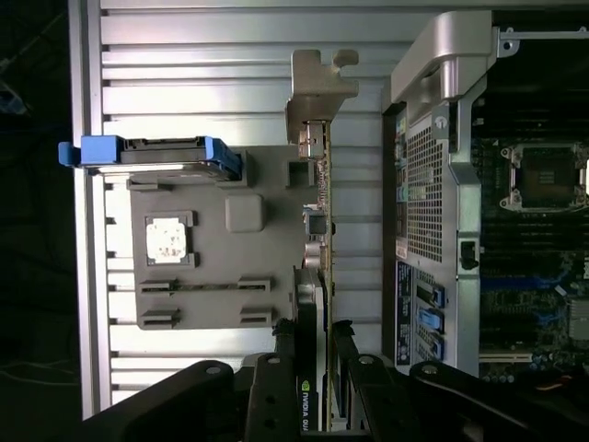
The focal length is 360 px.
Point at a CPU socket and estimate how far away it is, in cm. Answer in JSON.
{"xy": [547, 172], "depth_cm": 39.5}
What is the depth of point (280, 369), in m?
0.10
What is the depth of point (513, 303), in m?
0.40
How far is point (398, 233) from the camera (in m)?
0.40
